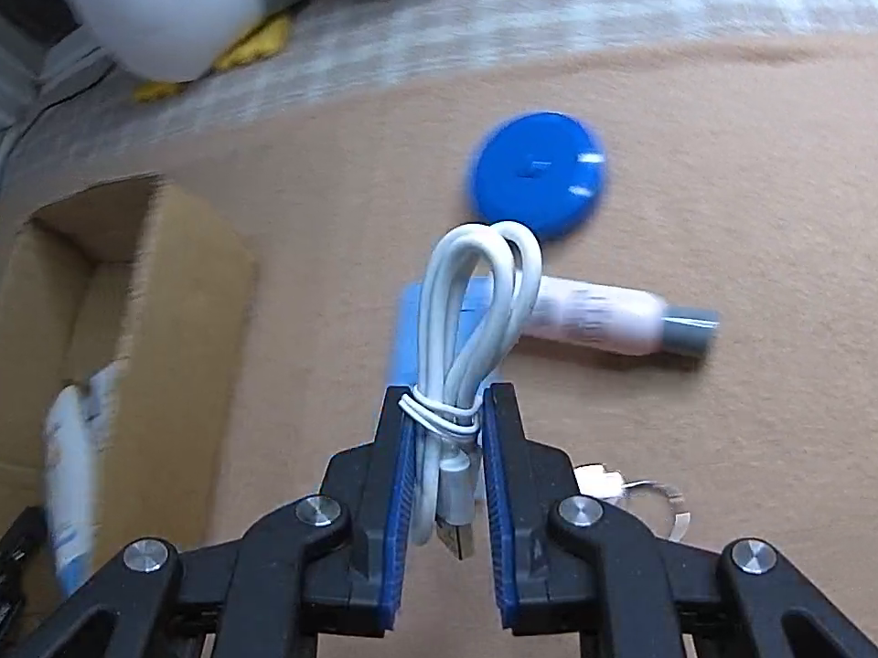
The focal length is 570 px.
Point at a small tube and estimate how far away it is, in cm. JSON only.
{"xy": [620, 321], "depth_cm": 15.7}
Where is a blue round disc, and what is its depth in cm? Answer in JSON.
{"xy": [539, 172], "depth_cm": 19.6}
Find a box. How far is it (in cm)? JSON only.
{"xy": [127, 234], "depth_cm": 26.5}
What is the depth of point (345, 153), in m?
0.26
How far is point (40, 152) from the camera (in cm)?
46.4
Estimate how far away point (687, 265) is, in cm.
17.4
